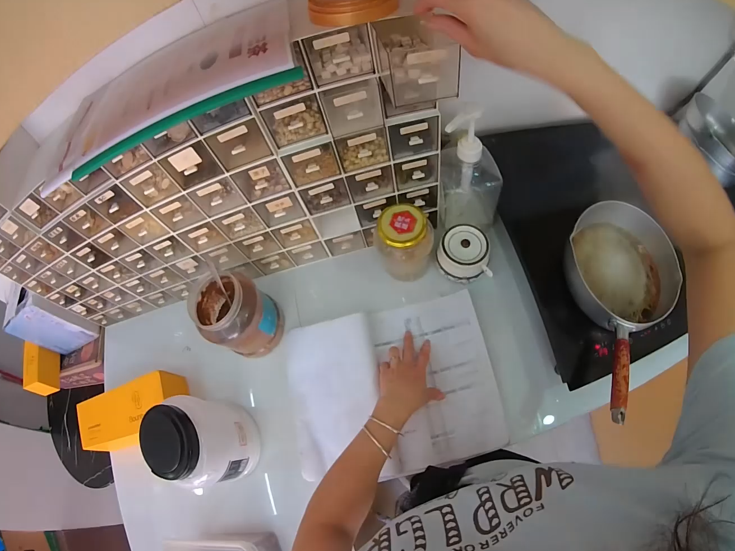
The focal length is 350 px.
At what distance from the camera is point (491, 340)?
0.589 m

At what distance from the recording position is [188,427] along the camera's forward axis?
1.377 ft

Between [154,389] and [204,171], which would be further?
[154,389]

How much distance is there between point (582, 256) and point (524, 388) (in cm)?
25.6

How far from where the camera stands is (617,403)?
0.339 m

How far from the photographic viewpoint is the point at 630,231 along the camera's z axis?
52.1 centimetres

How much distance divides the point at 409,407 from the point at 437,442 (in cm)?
12.7

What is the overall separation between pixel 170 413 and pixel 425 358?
43.0 centimetres

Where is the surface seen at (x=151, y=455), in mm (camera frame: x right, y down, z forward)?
(-338, 277, 401)

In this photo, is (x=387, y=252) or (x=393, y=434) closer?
(x=393, y=434)

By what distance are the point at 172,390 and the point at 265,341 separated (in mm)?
226

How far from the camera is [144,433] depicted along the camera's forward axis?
0.419 metres

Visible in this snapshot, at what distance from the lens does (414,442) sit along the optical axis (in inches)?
21.39

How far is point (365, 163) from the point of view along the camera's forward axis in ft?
1.626

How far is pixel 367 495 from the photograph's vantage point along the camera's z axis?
37.5cm

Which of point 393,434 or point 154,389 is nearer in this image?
point 393,434

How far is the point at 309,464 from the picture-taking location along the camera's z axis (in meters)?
0.550

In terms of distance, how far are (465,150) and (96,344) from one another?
1.002 meters

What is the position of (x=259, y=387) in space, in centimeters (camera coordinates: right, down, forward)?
(-20.8, 21.5, 61.4)

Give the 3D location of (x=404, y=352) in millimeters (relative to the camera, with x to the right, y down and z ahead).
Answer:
(64, 133, 582)

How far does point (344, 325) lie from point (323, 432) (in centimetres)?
20.0
